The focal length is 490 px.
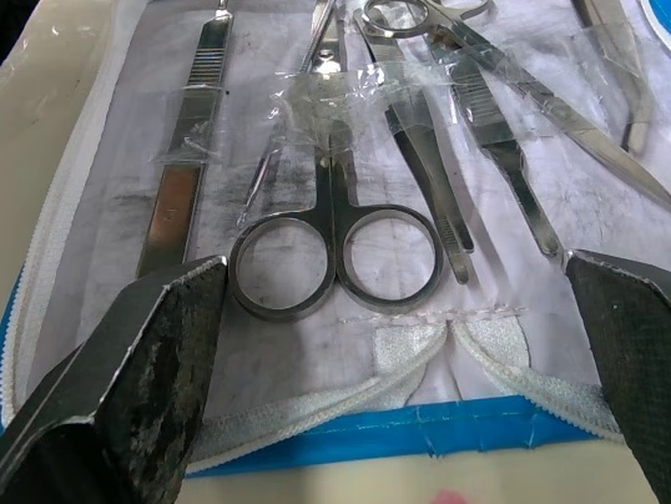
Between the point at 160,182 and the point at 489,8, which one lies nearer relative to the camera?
the point at 160,182

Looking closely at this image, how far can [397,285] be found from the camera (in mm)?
104

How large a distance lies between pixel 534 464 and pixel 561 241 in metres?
0.048

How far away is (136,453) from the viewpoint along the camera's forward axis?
63mm

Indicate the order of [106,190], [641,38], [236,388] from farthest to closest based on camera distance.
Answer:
[641,38], [106,190], [236,388]

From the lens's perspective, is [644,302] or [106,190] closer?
[644,302]

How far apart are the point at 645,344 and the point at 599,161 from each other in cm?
6.2

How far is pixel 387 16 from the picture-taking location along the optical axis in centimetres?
15.9

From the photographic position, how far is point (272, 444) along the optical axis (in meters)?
0.087

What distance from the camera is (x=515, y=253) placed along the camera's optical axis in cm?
10.6

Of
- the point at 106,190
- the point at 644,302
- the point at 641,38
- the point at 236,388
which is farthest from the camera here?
the point at 641,38

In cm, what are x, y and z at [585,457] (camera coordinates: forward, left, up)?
(8.5, -4.4, -3.6)

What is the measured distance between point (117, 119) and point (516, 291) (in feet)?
0.369

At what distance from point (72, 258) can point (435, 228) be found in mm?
80

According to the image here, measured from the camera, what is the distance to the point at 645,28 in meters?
0.145

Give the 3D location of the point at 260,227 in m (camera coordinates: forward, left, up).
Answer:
(0.113, 0.017, 0.006)

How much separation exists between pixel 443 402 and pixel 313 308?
0.031 m

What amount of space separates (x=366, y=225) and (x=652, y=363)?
0.062m

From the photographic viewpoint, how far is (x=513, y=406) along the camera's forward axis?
8.8 centimetres

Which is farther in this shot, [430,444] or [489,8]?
[489,8]

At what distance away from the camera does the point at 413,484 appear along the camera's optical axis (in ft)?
0.278

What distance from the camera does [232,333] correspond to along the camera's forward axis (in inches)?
3.92

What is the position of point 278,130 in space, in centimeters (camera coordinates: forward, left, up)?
(12.9, 1.5, 3.2)
